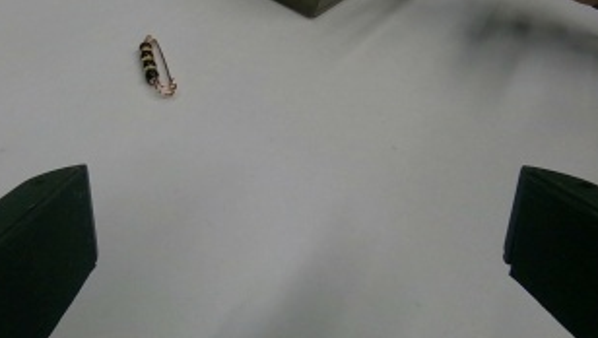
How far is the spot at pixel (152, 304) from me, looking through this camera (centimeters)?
Close to 15.1cm.
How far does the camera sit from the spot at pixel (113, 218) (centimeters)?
It's 16.8cm away.
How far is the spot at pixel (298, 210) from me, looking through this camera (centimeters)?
The spot at pixel (298, 210) sits about 19.6cm away.
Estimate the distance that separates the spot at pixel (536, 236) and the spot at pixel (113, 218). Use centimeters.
Around 14.8cm, point to point.
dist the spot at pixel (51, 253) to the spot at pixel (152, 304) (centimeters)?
Roughly 8.7cm in a straight line.
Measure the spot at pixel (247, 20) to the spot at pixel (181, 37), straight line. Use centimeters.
Approximately 5.5cm.
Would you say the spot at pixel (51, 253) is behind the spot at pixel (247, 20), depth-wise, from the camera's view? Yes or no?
No
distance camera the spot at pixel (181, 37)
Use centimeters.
Somewhere near 26.1cm.
